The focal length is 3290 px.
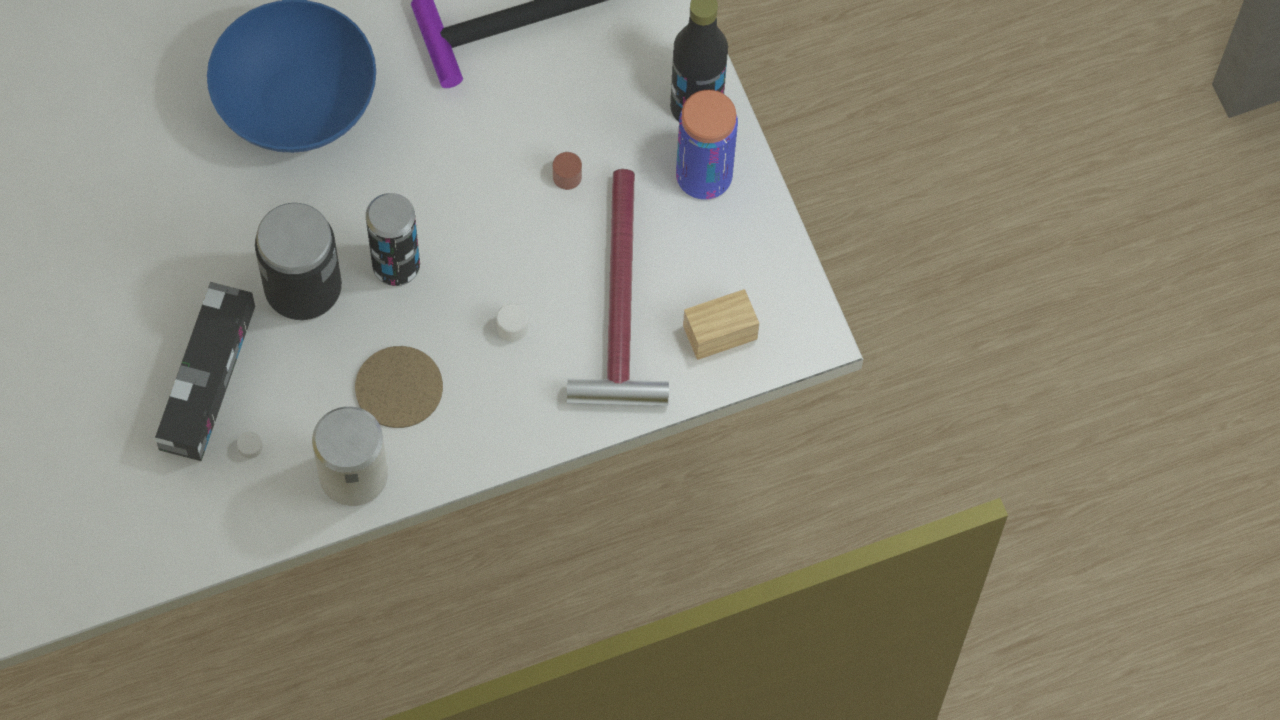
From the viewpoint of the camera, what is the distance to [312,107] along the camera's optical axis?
3.70 metres

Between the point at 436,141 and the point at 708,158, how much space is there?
1.076 feet

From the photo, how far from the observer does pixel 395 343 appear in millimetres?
3594

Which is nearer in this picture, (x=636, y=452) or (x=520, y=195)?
(x=520, y=195)

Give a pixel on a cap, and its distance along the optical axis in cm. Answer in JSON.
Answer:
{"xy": [249, 445], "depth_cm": 353.0}

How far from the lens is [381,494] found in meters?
3.52

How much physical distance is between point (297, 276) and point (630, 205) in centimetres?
39.0

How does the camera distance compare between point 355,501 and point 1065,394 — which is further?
point 1065,394

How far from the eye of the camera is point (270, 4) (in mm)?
3687

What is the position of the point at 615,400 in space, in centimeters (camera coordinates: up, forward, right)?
(-4.4, 355.1, -2.6)

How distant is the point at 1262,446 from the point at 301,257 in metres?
1.62

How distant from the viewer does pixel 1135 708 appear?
4.38 metres

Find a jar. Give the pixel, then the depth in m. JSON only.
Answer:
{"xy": [706, 144], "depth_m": 3.544}

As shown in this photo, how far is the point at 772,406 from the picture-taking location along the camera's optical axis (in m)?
4.54

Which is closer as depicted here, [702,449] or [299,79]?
[299,79]

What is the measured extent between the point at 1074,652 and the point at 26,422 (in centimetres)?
154.9

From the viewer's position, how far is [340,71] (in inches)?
146.13

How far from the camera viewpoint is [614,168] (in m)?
3.68

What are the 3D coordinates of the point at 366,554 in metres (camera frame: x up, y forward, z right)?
(-0.263, 4.447, -0.370)
